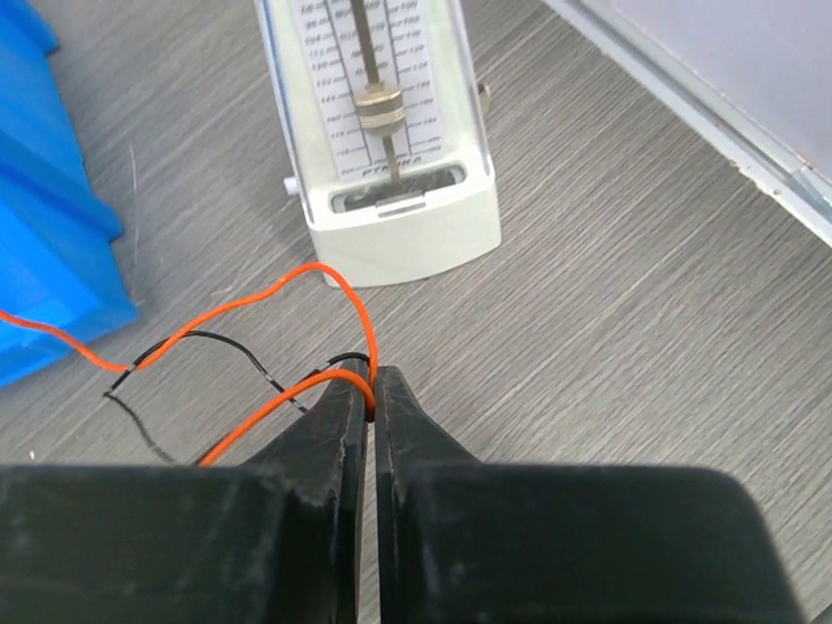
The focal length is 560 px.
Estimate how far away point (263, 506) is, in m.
0.036
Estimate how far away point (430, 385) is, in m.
0.278
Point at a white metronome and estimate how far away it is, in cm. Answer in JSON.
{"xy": [368, 57], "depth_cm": 16.1}
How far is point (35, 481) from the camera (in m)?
0.034
